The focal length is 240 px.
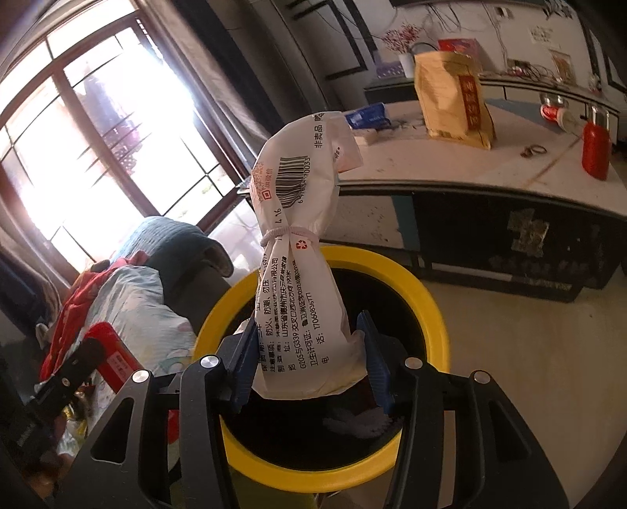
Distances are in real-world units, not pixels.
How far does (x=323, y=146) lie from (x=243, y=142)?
1.985 meters

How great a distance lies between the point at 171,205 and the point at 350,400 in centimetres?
191.9

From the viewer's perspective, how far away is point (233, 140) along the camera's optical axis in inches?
68.67

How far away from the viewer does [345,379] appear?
91 millimetres

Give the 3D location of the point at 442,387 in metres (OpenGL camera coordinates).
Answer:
(0.042, -0.042, -0.061)

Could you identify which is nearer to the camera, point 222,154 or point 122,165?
point 122,165

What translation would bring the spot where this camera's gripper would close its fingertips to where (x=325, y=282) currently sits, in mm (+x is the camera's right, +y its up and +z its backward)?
(5, 26, 31)

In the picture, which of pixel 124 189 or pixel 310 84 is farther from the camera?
pixel 310 84

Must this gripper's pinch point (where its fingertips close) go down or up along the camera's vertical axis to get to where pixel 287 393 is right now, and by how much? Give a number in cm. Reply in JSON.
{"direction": "down", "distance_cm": 2.1}

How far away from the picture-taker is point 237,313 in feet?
0.949

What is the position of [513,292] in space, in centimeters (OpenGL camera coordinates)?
(63.8, -11.1, -55.7)

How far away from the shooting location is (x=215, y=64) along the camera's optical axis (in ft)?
4.000

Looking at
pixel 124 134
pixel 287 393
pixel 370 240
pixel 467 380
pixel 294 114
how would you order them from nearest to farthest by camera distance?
pixel 467 380 < pixel 287 393 < pixel 370 240 < pixel 124 134 < pixel 294 114

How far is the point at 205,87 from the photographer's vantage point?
1386 mm

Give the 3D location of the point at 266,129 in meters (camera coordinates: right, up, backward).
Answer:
(-0.365, 1.028, -1.722)

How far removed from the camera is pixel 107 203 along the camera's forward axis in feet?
4.147

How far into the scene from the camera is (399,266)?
24.4 centimetres

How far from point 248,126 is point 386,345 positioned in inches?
77.48

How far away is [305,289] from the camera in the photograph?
9.7 cm

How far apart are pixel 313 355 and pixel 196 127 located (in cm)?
212.4

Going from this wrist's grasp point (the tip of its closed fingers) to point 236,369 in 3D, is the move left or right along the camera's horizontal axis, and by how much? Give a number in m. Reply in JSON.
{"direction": "left", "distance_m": 0.026}

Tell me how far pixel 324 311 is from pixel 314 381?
0.096ft

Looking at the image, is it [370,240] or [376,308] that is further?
[370,240]

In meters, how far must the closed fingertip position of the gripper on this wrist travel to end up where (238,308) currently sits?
0.188

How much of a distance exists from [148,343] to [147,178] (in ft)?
5.805

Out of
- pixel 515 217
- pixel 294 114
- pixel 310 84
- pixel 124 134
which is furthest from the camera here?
pixel 294 114

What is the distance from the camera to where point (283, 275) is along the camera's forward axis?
101 mm
